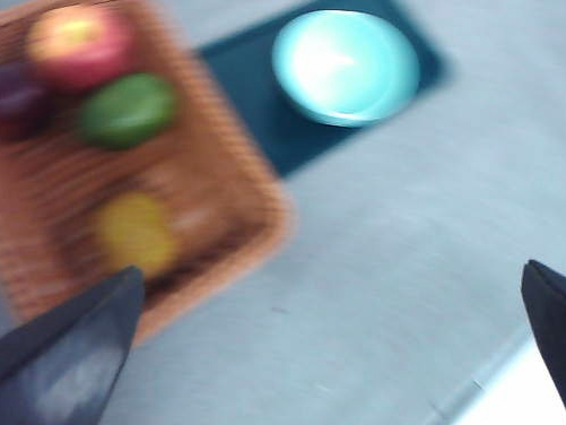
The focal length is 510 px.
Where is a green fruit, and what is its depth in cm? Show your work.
Position in the image: (135, 107)
Edge pixels: (80, 135), (172, 89)
Apparent size = sqrt((172 - 80)^2 + (135 - 89)^2) = 103 px
Physical size: about 8.2 cm
Depth = focal length * physical size / apparent size = 510 * 8.2 / 103 = 40.6 cm
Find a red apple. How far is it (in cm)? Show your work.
Position in the image: (79, 45)
Edge pixels: (34, 65), (129, 24)
Apparent size = sqrt((129 - 34)^2 + (65 - 24)^2) = 103 px
Physical size: about 9.1 cm
Depth = focal length * physical size / apparent size = 510 * 9.1 / 103 = 45.1 cm
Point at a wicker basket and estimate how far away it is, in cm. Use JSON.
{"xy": [36, 188], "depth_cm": 42.8}
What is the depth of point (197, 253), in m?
0.437
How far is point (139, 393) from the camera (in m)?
0.394
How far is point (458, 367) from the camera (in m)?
0.453
